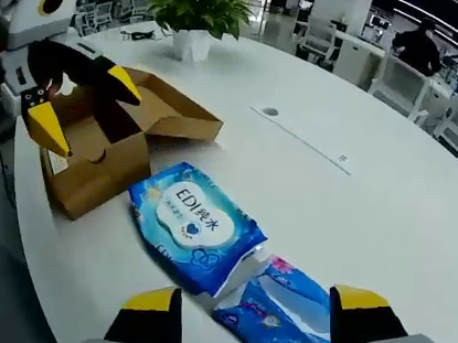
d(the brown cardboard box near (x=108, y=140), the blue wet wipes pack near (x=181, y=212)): 266 mm
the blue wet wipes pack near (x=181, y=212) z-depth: 281 mm
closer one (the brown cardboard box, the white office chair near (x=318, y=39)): The brown cardboard box
